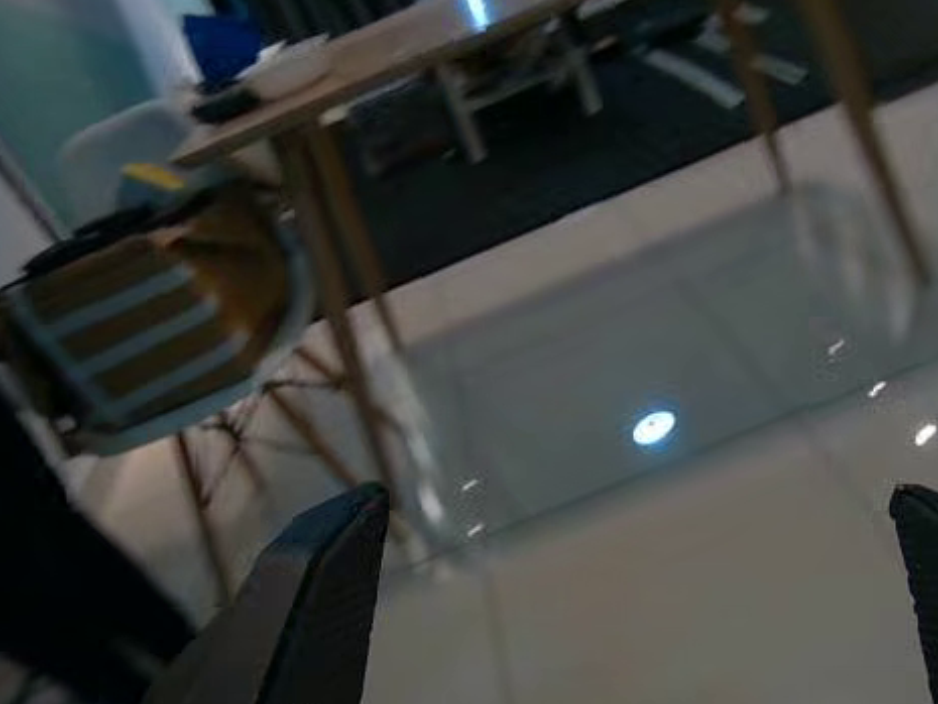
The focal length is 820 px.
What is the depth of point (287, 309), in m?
1.253
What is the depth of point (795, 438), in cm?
121.4
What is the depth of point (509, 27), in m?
1.065
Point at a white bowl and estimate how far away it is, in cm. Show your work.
Location: (293, 65)
Opposite edges: (251, 88), (325, 51)
Apparent span = √((325 − 251)² + (88 − 51)²) = 83 px
Real span ≈ 11.8 cm
Distance = focal length × real span / apparent span = 820 × 11.8 / 83 = 116.6 cm
